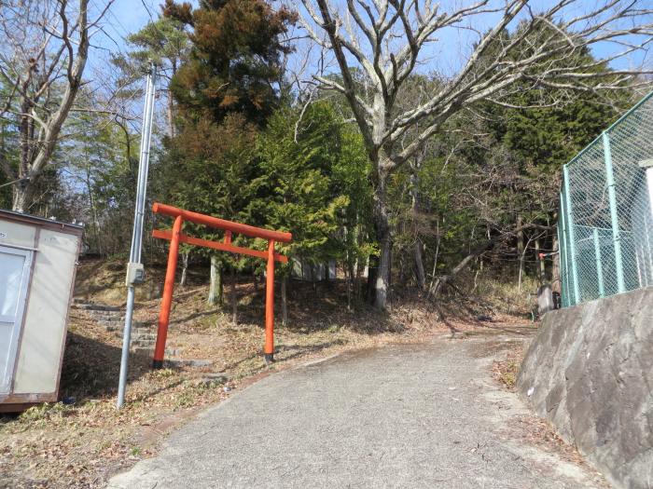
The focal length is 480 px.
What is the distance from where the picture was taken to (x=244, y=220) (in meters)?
13.5

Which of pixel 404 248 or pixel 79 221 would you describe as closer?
pixel 404 248

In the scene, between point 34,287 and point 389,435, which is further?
point 34,287

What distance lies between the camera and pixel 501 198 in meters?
19.2

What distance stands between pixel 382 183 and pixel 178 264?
35.5 ft

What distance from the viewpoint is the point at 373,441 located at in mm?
5059

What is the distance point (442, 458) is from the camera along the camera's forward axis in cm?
450

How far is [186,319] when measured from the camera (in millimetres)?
15000

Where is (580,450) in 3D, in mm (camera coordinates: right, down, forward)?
(2307, 1871, 4348)

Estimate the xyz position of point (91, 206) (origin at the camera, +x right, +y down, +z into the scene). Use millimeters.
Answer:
(-11586, -1889, 23656)

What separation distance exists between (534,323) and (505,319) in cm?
153

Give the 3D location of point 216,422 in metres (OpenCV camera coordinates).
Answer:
(-1.42, 2.31, 6.20)

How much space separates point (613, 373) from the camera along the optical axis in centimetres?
418

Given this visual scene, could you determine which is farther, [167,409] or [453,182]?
[453,182]

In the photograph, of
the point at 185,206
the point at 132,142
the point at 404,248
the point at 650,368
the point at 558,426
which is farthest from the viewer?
the point at 132,142

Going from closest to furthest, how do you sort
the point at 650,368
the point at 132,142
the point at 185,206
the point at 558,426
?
the point at 650,368 < the point at 558,426 < the point at 185,206 < the point at 132,142

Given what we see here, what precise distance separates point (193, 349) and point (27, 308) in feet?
15.9

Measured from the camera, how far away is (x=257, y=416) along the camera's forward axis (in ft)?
20.7

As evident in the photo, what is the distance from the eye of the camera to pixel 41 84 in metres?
13.4

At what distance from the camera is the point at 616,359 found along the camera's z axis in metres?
4.21

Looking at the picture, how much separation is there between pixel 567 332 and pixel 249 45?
562 inches

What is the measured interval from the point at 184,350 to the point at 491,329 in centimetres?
1063

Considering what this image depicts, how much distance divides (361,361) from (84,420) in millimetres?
5146
